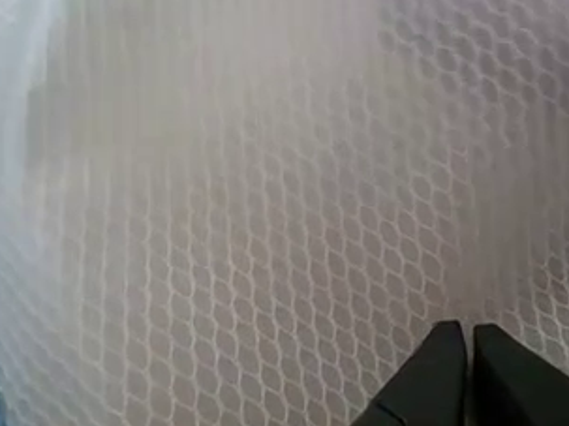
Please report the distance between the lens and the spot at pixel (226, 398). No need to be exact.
Looks like 11 cm.
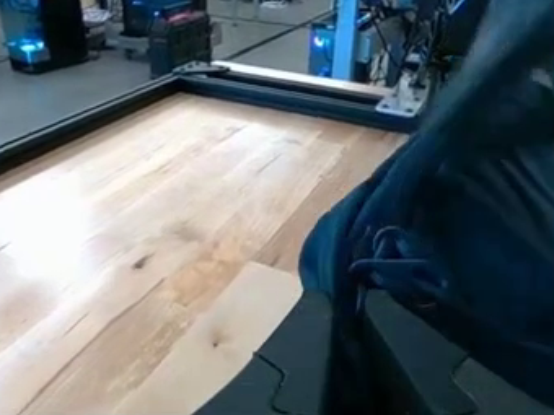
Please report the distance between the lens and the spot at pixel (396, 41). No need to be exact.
Looks like 271 cm.
